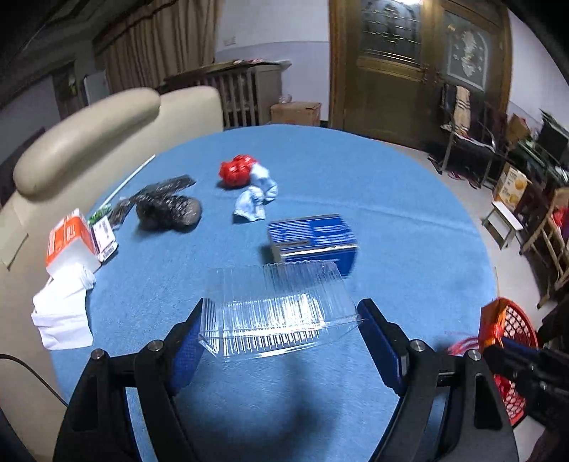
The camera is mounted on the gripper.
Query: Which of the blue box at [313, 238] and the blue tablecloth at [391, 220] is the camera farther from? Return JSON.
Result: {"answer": "blue tablecloth"}
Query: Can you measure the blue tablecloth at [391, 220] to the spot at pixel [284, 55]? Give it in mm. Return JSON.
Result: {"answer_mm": 2446}
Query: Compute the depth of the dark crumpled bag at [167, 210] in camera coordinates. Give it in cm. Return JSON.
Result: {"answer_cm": 27.8}
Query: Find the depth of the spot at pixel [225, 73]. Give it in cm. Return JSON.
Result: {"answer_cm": 146.4}
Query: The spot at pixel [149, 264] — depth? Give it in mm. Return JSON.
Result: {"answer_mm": 258}
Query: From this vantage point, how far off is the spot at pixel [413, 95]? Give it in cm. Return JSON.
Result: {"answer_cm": 163.0}
